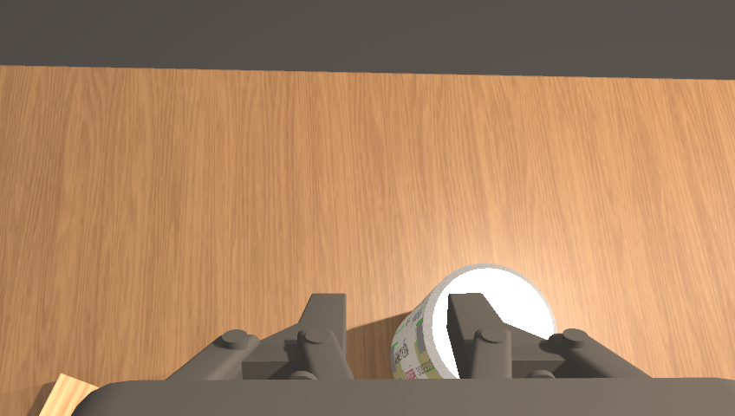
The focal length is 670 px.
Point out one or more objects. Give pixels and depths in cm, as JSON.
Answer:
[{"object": "can", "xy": [427, 322], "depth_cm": 34.9}]

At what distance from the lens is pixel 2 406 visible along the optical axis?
1.329 feet

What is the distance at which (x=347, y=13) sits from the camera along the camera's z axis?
57.44 inches

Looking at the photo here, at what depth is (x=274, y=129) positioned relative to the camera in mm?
495

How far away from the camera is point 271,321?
44.5 centimetres

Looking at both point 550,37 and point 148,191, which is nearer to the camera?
point 148,191

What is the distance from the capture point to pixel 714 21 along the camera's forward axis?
5.236 feet

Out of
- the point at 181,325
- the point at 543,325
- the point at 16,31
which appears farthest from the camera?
the point at 16,31

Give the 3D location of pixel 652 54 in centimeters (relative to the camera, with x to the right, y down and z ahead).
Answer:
(65.5, -35.4, 153.5)

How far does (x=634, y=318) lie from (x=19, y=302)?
0.419m

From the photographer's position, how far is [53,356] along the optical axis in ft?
1.374

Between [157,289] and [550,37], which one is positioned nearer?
[157,289]

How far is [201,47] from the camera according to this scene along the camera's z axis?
1380 mm

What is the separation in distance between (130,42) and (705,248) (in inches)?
46.73

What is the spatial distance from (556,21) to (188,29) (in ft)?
2.687

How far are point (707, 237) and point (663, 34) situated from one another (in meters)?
1.211

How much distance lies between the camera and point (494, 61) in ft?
4.813

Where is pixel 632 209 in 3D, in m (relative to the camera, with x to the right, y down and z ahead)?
(0.203, 0.001, 0.513)
